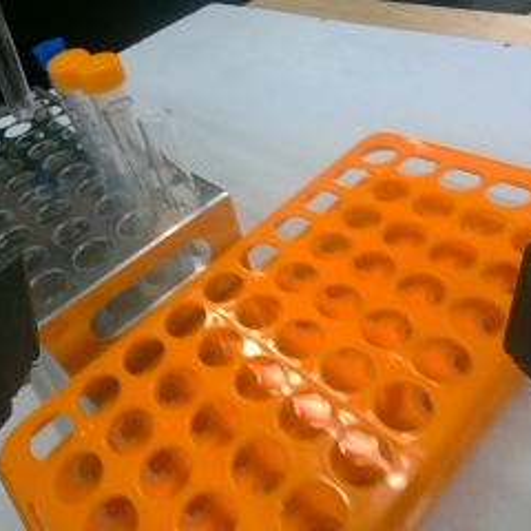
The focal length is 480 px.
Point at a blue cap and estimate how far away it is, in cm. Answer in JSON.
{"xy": [51, 47], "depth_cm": 24.5}
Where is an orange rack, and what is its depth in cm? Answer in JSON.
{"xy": [286, 405], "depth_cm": 16.5}
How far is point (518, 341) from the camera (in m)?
0.082
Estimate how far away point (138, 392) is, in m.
0.182
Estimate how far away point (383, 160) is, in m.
0.278
